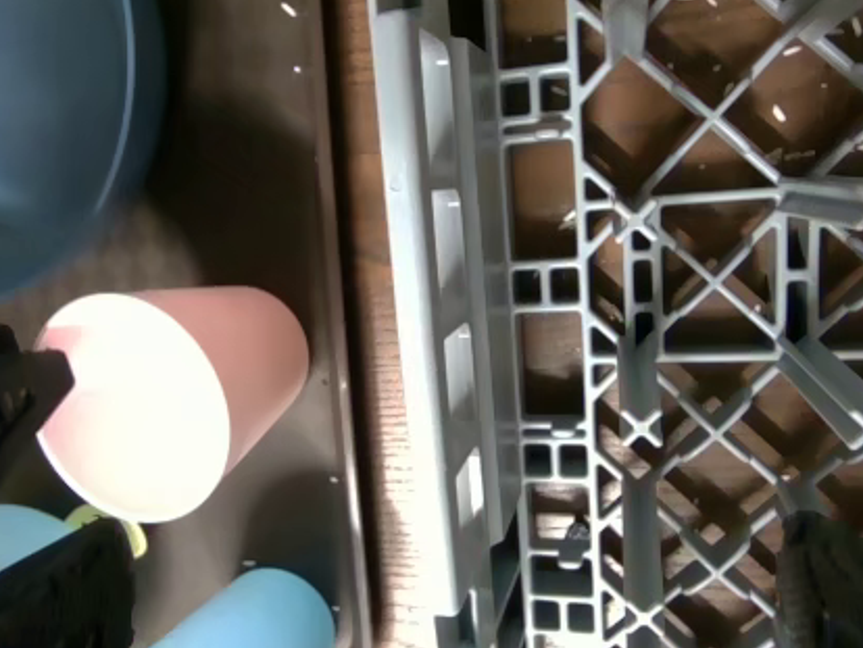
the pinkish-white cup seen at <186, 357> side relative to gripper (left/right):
left
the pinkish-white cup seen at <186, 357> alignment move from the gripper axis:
7.9 cm to the left, 2.4 cm down
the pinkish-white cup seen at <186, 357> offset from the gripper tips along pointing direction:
11.2 cm
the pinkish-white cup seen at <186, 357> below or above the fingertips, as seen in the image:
above
